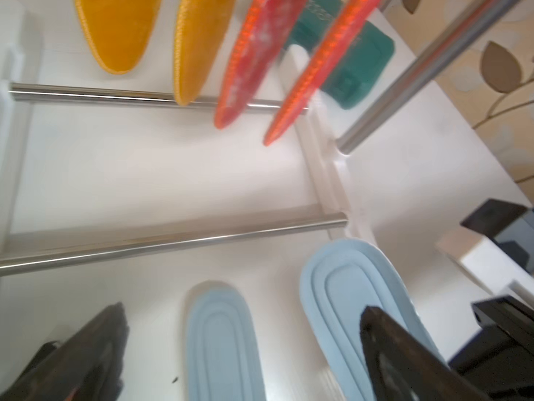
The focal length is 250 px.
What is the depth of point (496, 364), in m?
0.152
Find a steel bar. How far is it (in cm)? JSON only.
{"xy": [409, 83], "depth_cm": 22.2}
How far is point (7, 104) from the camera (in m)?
0.236
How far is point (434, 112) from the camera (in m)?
0.516
